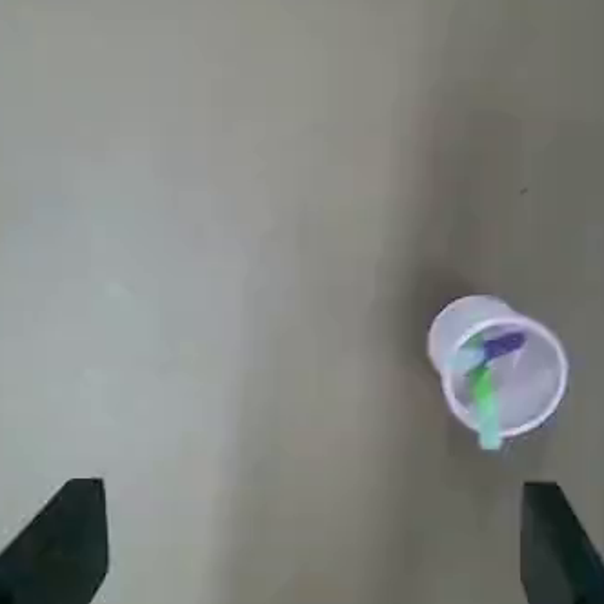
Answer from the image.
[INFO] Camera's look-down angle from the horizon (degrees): 78°
